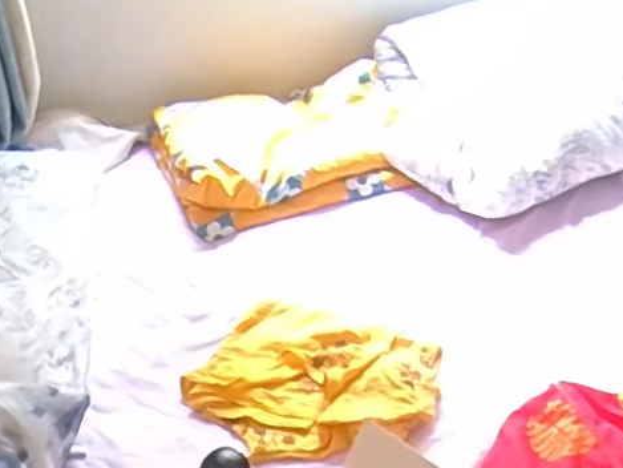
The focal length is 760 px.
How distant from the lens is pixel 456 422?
3.525 ft

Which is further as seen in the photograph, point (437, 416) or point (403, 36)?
point (403, 36)

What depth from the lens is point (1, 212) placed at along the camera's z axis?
129.3 cm

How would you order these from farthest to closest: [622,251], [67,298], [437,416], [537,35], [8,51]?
[537,35] > [8,51] > [622,251] > [67,298] > [437,416]

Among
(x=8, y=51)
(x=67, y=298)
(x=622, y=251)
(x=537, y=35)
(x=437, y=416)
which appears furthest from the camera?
(x=537, y=35)

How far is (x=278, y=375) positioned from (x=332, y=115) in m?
0.711

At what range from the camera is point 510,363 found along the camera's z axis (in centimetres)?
118.5

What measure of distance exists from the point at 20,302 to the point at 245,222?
48.8 centimetres

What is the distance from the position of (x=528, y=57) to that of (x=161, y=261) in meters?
0.881

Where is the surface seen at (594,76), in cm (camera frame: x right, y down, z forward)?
(55.9, -31.1, 153.1)

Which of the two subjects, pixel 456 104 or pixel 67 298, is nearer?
pixel 67 298

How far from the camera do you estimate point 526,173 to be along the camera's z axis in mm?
1379

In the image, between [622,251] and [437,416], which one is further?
[622,251]

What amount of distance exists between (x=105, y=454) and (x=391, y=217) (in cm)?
69.9

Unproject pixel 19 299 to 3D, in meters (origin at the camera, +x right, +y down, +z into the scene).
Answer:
(-0.441, 0.099, 1.136)

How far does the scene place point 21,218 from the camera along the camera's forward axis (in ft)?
4.239

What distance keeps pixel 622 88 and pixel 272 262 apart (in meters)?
0.742

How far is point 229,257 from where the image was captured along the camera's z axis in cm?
143.5

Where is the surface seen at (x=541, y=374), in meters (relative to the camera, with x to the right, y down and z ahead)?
(0.343, 0.210, 1.155)

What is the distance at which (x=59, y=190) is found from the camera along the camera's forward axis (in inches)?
55.76

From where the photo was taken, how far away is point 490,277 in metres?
1.340

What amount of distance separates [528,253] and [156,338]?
0.663 meters

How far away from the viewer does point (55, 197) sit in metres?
1.389
